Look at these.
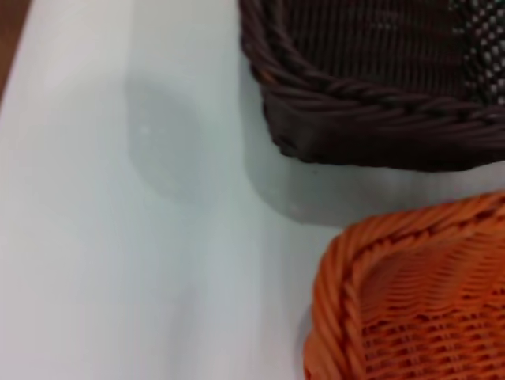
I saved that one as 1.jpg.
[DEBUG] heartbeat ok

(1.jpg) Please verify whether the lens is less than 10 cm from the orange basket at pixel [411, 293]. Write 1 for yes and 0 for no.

0

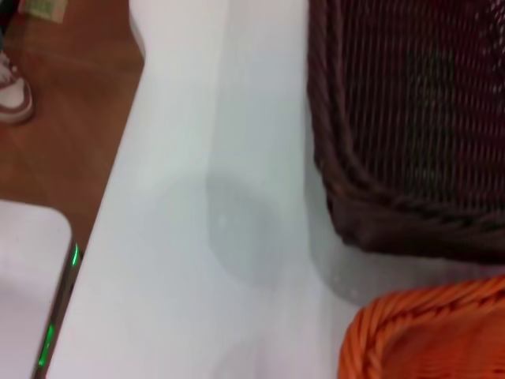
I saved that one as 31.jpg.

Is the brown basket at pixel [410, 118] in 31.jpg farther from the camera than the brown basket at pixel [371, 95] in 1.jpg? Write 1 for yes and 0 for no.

1

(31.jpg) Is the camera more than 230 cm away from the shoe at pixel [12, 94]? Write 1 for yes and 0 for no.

0

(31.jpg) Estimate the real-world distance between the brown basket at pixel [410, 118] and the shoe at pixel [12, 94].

96.9 cm

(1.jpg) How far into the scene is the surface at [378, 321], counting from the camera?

25.0 cm

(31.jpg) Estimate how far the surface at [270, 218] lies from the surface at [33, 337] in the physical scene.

60.5 cm

